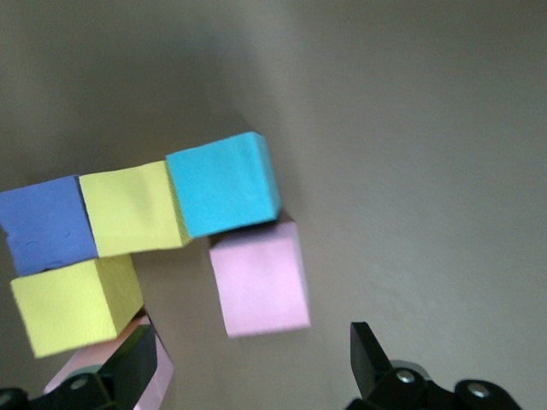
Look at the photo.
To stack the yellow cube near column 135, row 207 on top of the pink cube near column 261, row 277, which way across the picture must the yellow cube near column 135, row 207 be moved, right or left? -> Right.
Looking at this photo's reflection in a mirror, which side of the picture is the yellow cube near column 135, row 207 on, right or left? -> Right.
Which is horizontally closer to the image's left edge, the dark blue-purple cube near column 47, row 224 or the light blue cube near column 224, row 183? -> The dark blue-purple cube.
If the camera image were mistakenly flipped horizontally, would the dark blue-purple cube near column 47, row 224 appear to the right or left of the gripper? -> Right.
